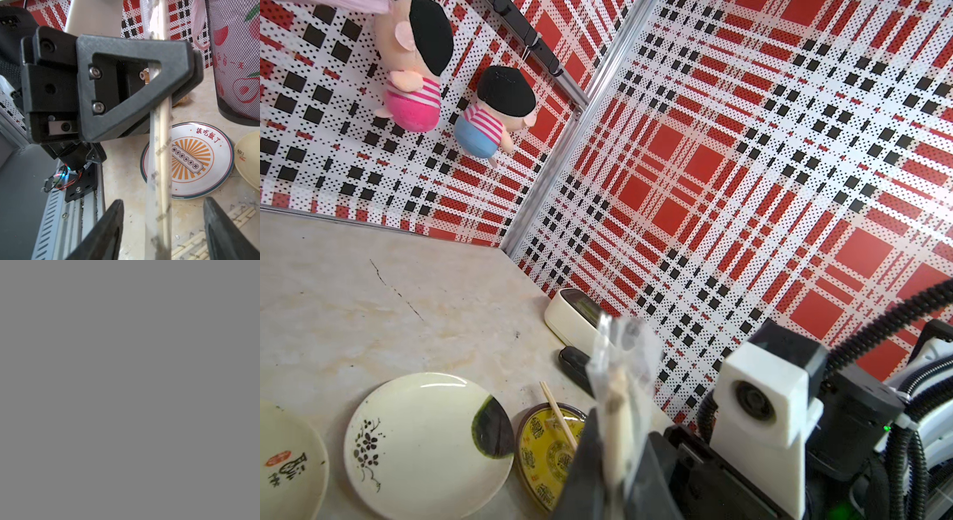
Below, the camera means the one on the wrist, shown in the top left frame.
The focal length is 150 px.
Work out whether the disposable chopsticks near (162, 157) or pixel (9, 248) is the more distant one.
Pixel (9, 248) lies farther out.
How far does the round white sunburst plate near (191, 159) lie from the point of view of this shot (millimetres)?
I'd estimate 299 millimetres.
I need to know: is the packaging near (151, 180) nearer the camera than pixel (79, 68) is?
Yes.
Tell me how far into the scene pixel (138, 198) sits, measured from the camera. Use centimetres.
Around 29.5 centimetres.
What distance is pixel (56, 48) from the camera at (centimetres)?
It's 11.0 centimetres away.
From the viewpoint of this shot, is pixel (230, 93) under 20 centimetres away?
No.
